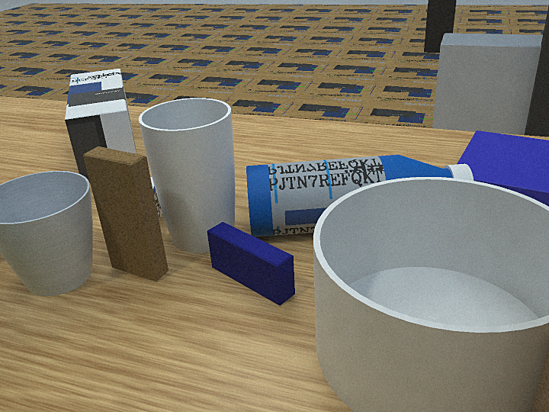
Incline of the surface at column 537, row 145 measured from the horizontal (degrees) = 0 deg
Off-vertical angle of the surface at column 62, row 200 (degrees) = 11 deg
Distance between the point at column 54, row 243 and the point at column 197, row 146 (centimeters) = 10.0 centimetres
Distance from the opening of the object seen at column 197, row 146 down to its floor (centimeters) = 8.9 centimetres
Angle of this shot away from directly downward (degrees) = 60 deg
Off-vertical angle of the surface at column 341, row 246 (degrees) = 0 deg
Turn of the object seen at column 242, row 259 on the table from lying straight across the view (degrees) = 43 deg
